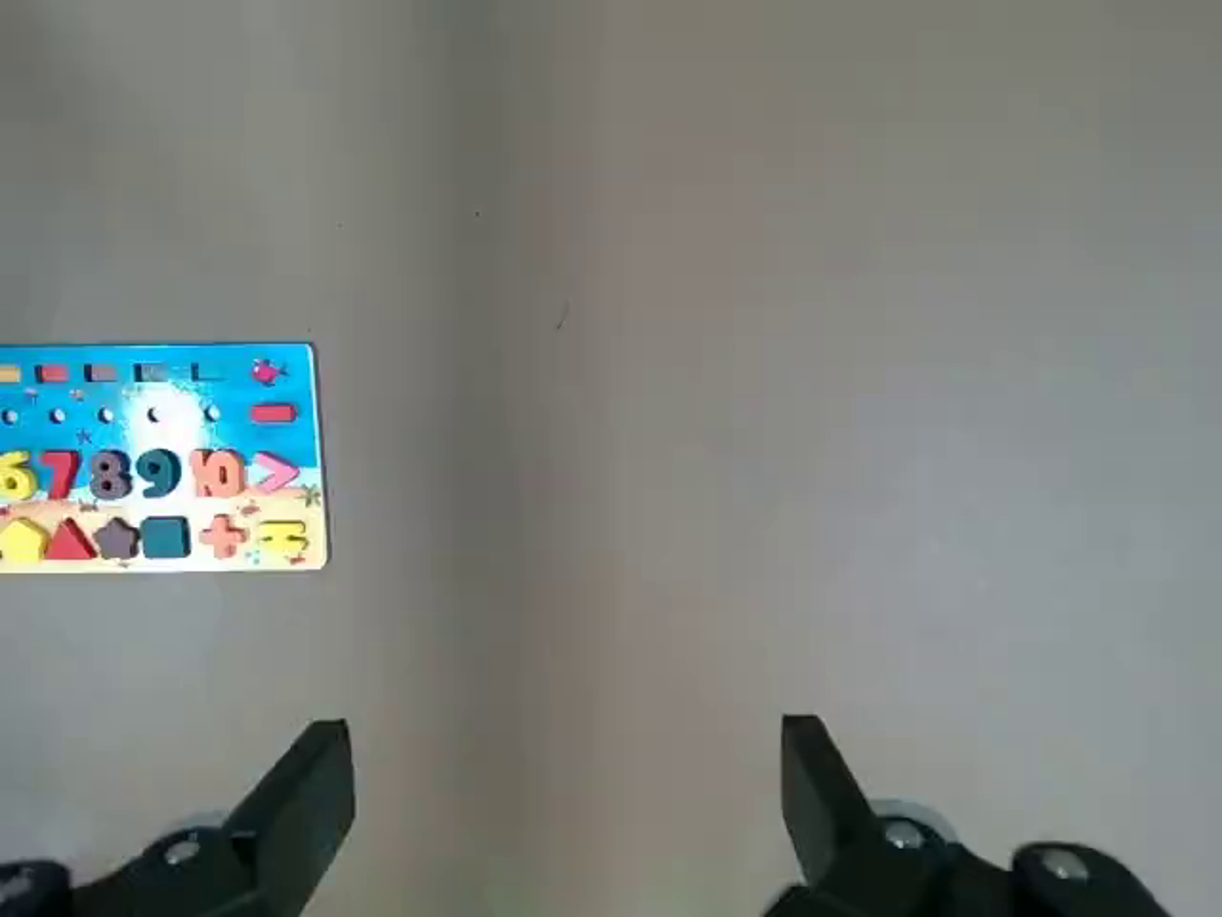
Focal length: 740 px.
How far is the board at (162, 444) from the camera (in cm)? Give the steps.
Physical size ~ 18.0 cm
Endpoints: (161, 344), (164, 569)
Size in the image = sqrt((164 - 161)**2 + (569 - 344)**2) = 225 px
Distance from the camera = focal length * physical size / size in the image = 740 * 18.0 / 225 = 59.2 cm
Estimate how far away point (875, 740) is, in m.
0.610
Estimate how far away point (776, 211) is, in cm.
54.8
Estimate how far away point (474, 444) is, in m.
0.576
